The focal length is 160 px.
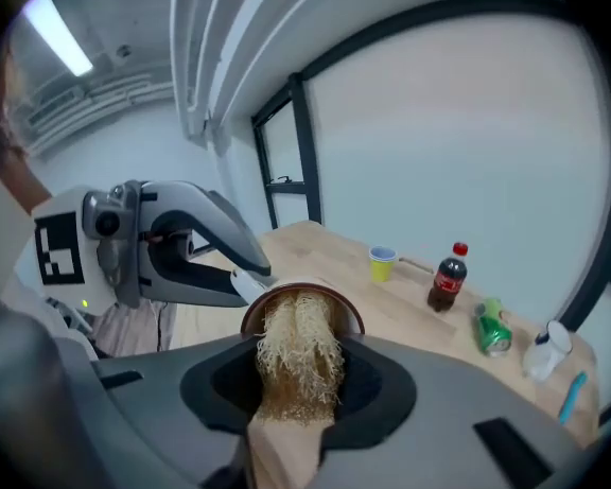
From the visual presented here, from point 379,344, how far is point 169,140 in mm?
3074

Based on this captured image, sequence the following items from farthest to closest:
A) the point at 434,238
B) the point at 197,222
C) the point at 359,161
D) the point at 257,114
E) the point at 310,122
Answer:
the point at 257,114
the point at 310,122
the point at 359,161
the point at 434,238
the point at 197,222

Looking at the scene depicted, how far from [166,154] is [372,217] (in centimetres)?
286.6

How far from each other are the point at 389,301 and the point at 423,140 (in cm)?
71.4

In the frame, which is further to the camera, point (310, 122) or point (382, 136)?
point (310, 122)

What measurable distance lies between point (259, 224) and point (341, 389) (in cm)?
211.8

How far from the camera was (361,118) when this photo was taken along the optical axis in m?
0.744

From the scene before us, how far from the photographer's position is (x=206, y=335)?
304 mm

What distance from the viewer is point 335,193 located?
1.139 meters

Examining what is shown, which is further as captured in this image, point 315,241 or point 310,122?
point 310,122

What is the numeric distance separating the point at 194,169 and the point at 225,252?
278.1cm

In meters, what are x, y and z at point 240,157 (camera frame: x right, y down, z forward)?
(-0.755, -1.027, 1.669)

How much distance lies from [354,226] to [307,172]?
0.554 metres

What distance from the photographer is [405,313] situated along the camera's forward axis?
1.032 ft

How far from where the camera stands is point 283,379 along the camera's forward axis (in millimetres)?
63

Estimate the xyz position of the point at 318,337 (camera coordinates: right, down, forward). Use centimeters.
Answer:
(0.7, 4.8, 7.5)

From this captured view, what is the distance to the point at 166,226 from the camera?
99 millimetres

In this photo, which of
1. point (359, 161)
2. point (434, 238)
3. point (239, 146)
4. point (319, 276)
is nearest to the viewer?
point (319, 276)

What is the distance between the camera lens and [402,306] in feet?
1.097

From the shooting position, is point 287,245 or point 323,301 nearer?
point 323,301

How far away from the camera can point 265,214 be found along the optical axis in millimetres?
2046

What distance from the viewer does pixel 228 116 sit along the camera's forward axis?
1431 millimetres

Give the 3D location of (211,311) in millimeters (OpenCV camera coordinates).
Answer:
(-255, 182, 377)
